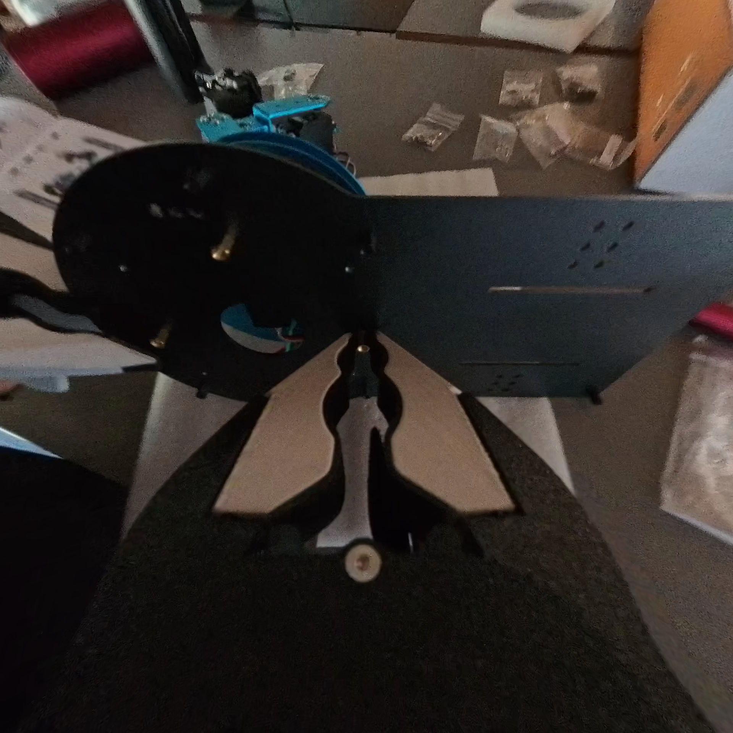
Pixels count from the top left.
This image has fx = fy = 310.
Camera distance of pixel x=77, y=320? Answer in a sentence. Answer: In camera coordinates, pixel x=77, y=320 has a depth of 16.0 centimetres.
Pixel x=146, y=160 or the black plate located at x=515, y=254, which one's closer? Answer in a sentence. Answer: Comparing the black plate located at x=515, y=254 and pixel x=146, y=160, the smaller distance from the camera belongs to pixel x=146, y=160.
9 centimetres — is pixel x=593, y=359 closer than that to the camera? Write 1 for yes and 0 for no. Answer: 0
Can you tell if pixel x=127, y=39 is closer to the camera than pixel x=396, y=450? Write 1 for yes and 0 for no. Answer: 0
